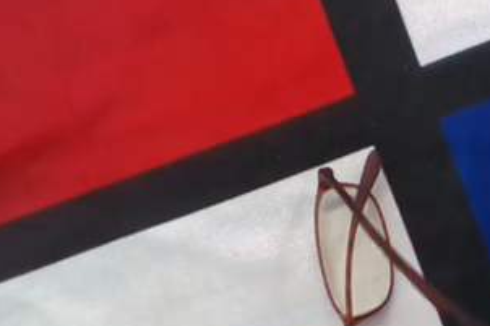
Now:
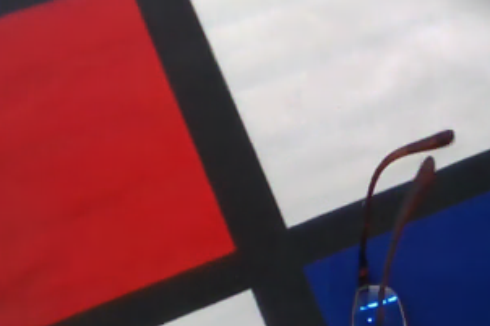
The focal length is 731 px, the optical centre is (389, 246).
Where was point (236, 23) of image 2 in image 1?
out of view
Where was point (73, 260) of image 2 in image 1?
[152, 92]
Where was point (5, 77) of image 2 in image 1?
out of view
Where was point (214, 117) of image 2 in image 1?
out of view
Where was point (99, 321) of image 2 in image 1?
[190, 176]
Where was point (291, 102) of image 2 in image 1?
out of view
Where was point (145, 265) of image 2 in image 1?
[241, 104]
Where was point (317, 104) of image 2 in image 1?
out of view
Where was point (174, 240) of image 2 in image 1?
[276, 72]
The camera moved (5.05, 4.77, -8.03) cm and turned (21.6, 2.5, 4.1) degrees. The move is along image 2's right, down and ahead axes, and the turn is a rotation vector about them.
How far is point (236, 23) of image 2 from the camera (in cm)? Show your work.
In image 1: out of view, so can't triangulate
Depth: about 42.2 cm
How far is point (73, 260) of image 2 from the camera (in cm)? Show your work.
In image 1: (152, 92)
Lens distortion: small
Without the rotation = (152, 92) rotated by (-21.6, -2.5, -4.1) degrees = (116, 389)
Shift in y = 389 - 260 = 129 px
Pixels from centre = 389 - 246 = 143 px
Depth = (focal length * move down - pixels from centre * move ahead) / shift = (731 * 4.77 - 143 * (-8.03)) / 129 = (3486.87 - (-1148.29)) / 129 = 4635.16 / 129 = 35.9 cm
